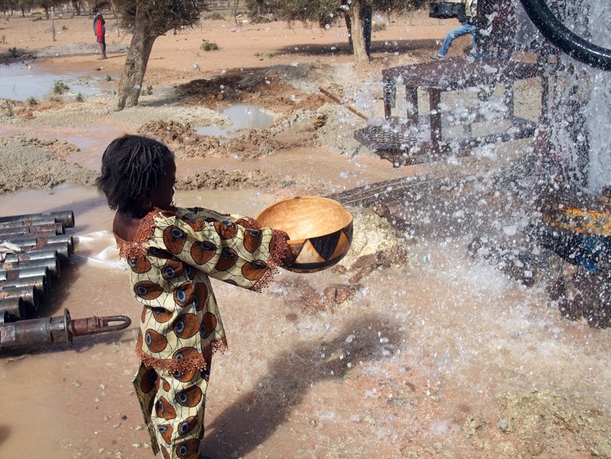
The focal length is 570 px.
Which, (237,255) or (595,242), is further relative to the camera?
(595,242)

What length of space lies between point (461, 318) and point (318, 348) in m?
1.04

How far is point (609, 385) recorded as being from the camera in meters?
3.23

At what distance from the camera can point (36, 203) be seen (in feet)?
21.7

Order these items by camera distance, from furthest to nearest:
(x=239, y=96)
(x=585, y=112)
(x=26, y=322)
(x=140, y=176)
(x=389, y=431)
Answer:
(x=239, y=96), (x=585, y=112), (x=26, y=322), (x=389, y=431), (x=140, y=176)

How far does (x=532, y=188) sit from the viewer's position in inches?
197

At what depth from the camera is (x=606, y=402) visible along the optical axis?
3102 mm

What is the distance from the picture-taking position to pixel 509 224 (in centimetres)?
495

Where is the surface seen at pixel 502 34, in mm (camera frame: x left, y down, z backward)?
(-2838, -2816, -8172)

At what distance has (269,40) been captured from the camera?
21.8 metres

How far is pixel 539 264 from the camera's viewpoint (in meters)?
4.28

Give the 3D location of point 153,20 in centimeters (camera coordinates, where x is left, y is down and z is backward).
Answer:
(286, -394, -1067)

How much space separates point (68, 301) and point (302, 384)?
2144mm

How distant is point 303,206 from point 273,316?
1.42m

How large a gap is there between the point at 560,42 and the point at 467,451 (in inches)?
97.9

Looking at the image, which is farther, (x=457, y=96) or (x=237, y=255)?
(x=457, y=96)

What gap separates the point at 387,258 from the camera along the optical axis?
457 cm

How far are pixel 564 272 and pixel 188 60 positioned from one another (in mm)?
15927

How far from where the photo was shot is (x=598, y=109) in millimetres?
4625

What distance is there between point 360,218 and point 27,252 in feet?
8.99

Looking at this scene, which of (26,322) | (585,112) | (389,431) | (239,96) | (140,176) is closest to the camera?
(140,176)

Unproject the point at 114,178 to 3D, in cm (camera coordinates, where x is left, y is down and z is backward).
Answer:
(69, -18, -205)
